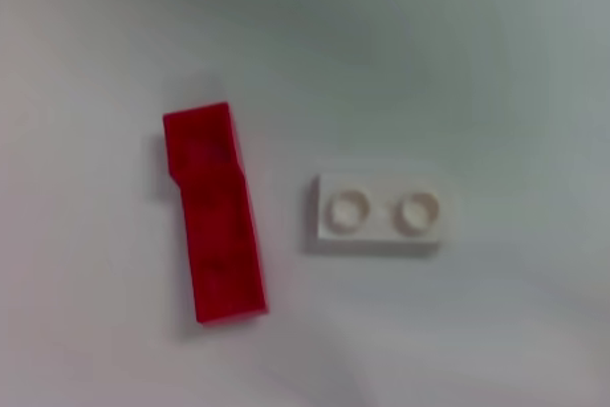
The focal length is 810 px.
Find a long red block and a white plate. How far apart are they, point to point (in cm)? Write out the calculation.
Long red block: at (214, 212), depth ≈ 18.6 cm
White plate: at (378, 215), depth ≈ 18.3 cm
Offset in the image plane ≈ 3.8 cm
Depth offset = 18.6 − 18.3 = 0.3 cm
Straight-line distance = √(offset in the image plane² + depth offset²) = √(3.8² + 0.3²) = 3.8 cm
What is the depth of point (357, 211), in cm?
18.3
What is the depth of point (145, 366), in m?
0.188
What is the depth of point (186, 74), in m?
0.196
